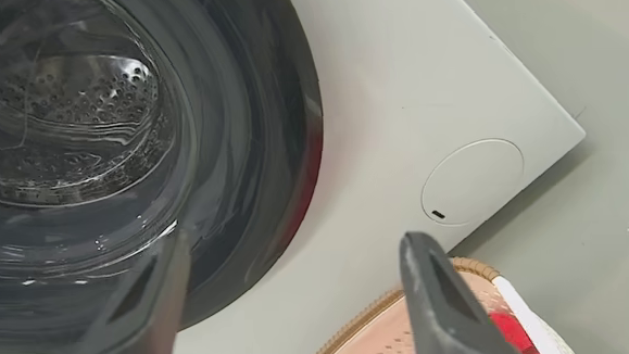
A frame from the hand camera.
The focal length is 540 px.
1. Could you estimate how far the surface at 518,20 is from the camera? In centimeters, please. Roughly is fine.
Roughly 76 cm
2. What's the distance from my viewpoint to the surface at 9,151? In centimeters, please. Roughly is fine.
Roughly 47 cm
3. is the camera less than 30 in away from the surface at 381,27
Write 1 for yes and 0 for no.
1
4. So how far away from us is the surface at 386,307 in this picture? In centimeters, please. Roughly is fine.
Roughly 47 cm
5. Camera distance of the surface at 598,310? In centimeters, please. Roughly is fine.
Roughly 47 cm
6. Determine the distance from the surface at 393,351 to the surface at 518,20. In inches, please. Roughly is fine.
Roughly 20 in
